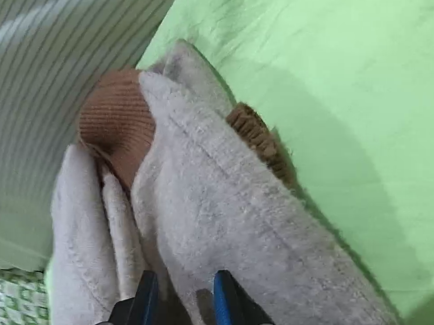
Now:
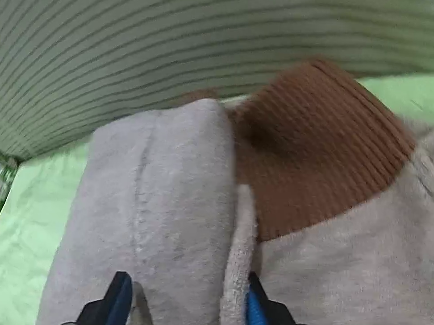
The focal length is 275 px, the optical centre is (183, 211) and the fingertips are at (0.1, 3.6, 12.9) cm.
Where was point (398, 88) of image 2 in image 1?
[148, 53]
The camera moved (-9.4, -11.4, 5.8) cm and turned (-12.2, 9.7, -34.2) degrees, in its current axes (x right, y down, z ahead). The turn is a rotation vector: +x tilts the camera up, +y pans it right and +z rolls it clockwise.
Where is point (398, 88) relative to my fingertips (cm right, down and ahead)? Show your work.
In image 1: (148, 53)
Lens distortion: too large to triangulate
Depth ≈ 11.9 cm
Right of the camera ≈ 13.4 cm
Down from the camera ≈ -7.7 cm
Offset = (right, down, depth) − fingertips = (13.4, -7.7, 11.9) − (0.1, 3.6, 12.9) = (13.3, -11.3, -1.0) cm
Between the fingers? no
